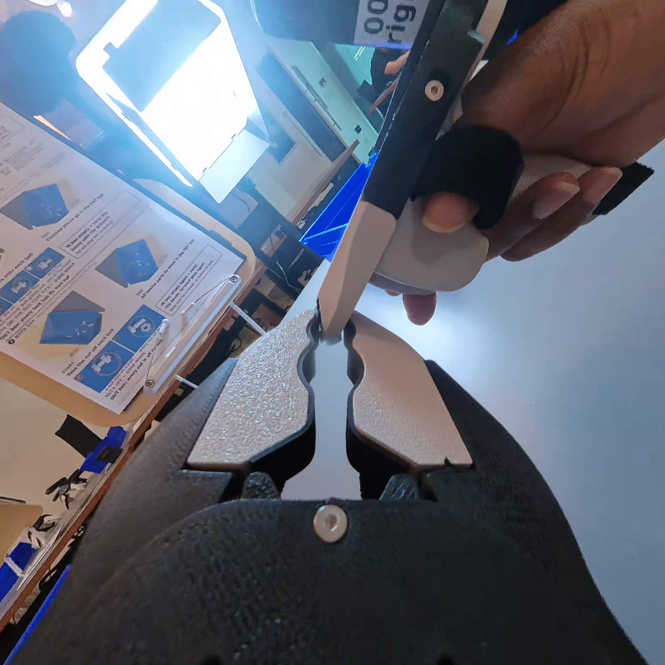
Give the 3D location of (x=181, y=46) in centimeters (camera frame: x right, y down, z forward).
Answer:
(-21.2, -40.3, 39.3)

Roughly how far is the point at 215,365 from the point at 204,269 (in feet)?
4.726

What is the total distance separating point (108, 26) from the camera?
1.221ft

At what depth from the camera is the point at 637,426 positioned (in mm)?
136

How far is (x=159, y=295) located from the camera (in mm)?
417

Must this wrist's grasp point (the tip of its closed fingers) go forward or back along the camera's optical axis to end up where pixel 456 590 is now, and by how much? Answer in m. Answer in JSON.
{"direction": "back", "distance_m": 0.102}

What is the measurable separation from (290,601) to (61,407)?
0.465m

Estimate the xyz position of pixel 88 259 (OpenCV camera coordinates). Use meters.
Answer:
(-0.348, -0.104, 0.398)

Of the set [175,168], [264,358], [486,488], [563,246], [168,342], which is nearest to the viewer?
[486,488]

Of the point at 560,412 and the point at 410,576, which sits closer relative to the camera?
the point at 410,576

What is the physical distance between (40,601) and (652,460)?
2346mm

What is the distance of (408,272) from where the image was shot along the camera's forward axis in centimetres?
11.1

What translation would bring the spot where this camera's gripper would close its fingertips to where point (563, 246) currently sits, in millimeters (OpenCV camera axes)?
(190, -62, 84)

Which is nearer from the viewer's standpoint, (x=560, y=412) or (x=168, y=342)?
(x=560, y=412)

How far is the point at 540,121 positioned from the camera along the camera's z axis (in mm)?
100

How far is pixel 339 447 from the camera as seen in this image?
0.278 metres

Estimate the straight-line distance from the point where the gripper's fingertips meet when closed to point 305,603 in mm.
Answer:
114

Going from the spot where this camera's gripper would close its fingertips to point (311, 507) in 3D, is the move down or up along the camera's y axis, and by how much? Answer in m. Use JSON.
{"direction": "down", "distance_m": 0.041}

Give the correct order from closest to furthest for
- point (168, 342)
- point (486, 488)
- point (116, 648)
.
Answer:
point (116, 648)
point (486, 488)
point (168, 342)

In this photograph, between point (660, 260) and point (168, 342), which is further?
point (168, 342)

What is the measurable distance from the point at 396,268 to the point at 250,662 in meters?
0.107

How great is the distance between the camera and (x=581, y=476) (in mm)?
140

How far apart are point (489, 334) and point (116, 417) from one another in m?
0.453

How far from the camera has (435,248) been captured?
109 mm

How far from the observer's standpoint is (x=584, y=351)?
17.2cm

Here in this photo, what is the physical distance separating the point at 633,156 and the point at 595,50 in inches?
1.92

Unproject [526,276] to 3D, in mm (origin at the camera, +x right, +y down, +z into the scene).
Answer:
(165, -47, 237)
